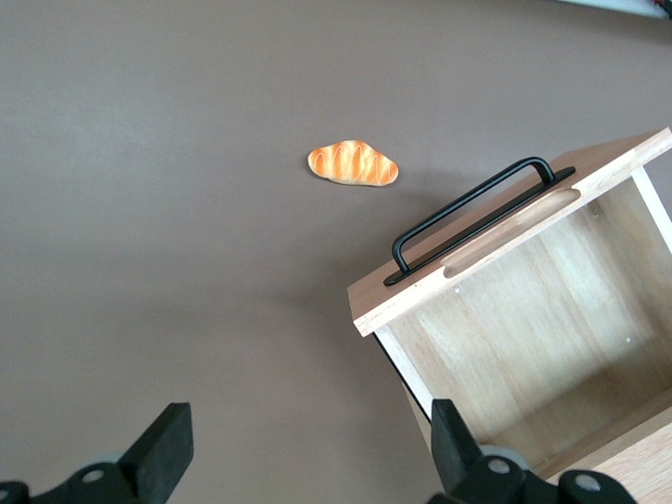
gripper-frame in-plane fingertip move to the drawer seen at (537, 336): Right 234 millimetres, down 82 millimetres
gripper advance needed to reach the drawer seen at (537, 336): 276 millimetres
